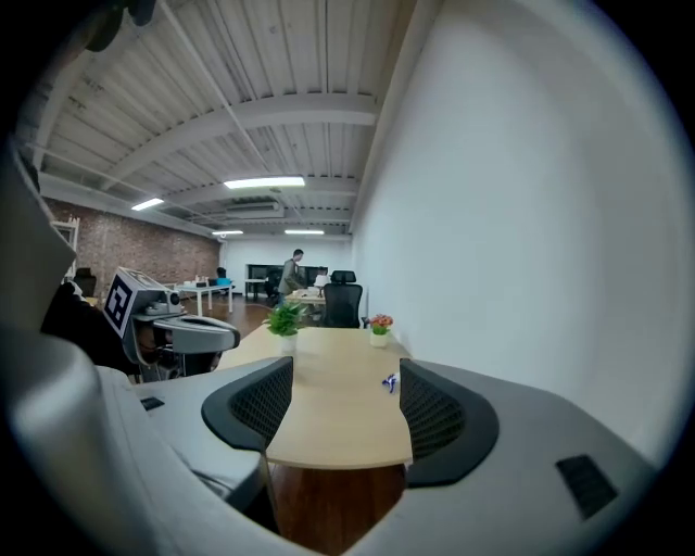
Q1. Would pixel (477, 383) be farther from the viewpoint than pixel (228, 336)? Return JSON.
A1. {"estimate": false}

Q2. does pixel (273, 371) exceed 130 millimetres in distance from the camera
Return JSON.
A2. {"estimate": false}

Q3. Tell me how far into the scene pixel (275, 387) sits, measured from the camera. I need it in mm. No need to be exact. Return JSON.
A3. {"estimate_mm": 68}

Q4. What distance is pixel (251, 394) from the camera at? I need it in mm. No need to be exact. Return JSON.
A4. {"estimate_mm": 52}

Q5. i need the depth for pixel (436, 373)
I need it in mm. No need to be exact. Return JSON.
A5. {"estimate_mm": 61}

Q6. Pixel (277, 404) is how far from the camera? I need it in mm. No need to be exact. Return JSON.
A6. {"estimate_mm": 68}

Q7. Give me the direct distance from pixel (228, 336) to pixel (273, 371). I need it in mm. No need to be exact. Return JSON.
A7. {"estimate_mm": 152}

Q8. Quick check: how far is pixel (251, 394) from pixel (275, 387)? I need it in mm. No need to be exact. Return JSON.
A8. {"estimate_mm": 18}

